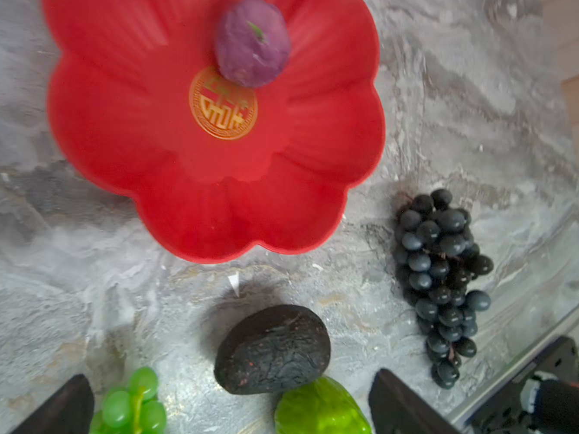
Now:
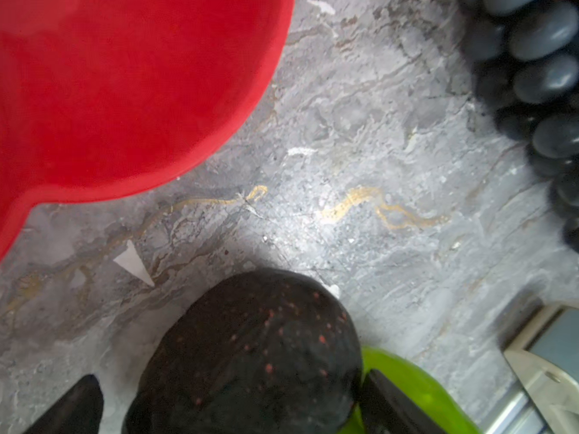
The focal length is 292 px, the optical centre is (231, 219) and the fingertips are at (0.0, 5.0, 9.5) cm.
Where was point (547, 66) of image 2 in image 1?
[420, 275]
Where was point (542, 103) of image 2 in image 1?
[419, 291]
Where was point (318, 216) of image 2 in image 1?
[316, 300]
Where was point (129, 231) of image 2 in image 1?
[239, 267]
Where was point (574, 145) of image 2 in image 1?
[429, 314]
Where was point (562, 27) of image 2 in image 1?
[425, 263]
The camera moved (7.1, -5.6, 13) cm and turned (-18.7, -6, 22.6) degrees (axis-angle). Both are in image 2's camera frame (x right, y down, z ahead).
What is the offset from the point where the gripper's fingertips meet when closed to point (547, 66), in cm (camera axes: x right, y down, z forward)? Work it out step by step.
In image 1: (420, 275)
Lens distortion: small
Corrected for the turn = (420, 275) rotated by (18.7, 6, -22.6) degrees = (462, 89)
Shift in x = 462 - 547 = -85 px
Pixels from centre = 462 - 231 = 231 px
Depth = (focal length * move right - pixels from centre * move ahead) / shift = (292 * 7.1 - 231 * 13) / (-85) = (2073.2 - 3003) / (-85) = -929.8 / (-85) = 10.9 cm
Right of the camera ~ 11.9 cm
Down from the camera ~ -5.4 cm
Offset = (right, down, depth) - fingertips = (11.9, -5.4, 10.9) - (0.0, 5.0, 9.5) = (11.9, -10.4, 1.4) cm
Would closing now pinch that exact spot? no
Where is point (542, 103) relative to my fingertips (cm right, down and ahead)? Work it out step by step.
In image 1: (419, 291)
Lens distortion: small
Corrected for the turn = (419, 291) rotated by (18.7, 6, -22.6) degrees = (464, 107)
Shift in x = 464 - 542 = -78 px
Pixels from centre = 464 - 231 = 233 px
Depth = (focal length * move right - pixels from centre * move ahead) / shift = (292 * 7.1 - 233 * 13) / (-78) = (2073.2 - 3029) / (-78) = -955.8 / (-78) = 12.3 cm
Right of the camera ~ 13.2 cm
Down from the camera ~ -4.6 cm
Offset = (right, down, depth) - fingertips = (13.2, -4.6, 12.3) - (0.0, 5.0, 9.5) = (13.2, -9.6, 2.8) cm
Would closing now pinch that exact spot? no
